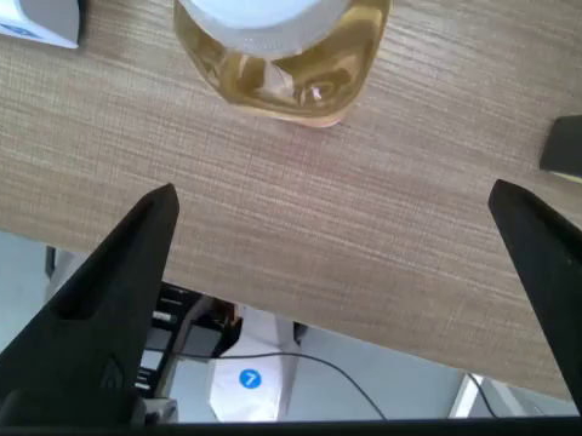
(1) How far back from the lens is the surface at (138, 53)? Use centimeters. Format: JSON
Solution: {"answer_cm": 24.9}
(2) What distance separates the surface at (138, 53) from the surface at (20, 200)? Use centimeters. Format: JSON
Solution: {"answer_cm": 13.0}
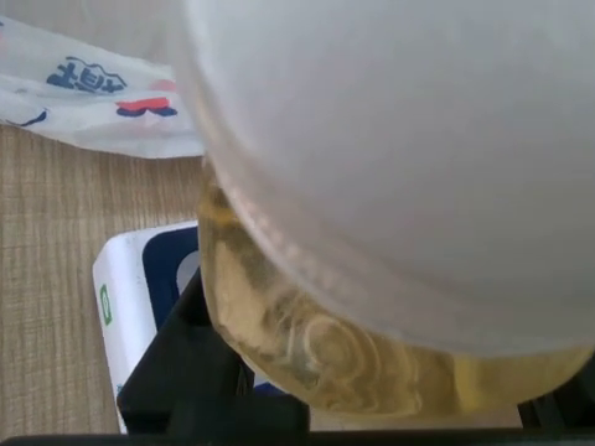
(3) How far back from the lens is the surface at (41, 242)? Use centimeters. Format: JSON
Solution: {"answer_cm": 20.5}
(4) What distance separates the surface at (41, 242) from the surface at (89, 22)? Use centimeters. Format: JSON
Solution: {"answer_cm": 14.1}
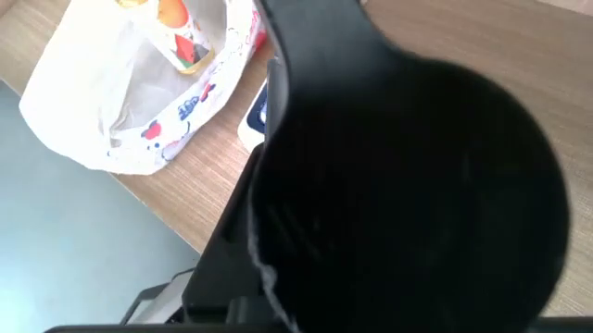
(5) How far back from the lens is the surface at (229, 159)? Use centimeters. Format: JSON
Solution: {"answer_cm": 37.0}
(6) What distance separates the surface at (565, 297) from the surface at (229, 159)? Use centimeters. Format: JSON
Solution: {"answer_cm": 35.3}
